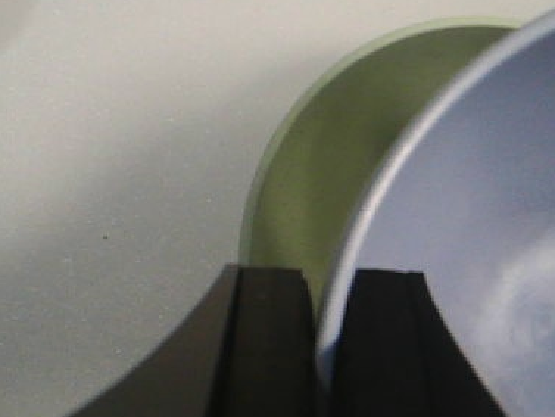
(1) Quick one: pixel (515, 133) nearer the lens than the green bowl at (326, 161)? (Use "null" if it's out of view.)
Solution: Yep
